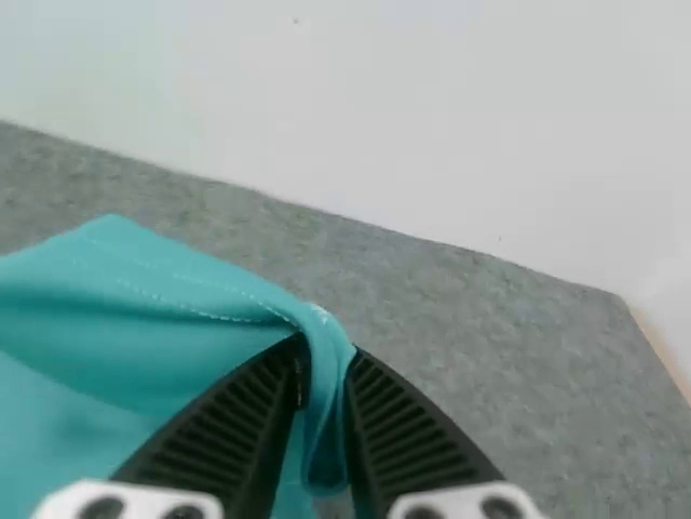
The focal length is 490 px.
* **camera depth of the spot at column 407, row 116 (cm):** 36.5
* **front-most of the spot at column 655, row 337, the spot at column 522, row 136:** spot at column 522, row 136
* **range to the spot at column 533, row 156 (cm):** 40.4
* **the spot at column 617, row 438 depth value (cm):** 34.7
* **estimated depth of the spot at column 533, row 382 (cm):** 35.3
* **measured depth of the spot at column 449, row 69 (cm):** 34.5
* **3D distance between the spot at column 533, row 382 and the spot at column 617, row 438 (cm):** 6.9
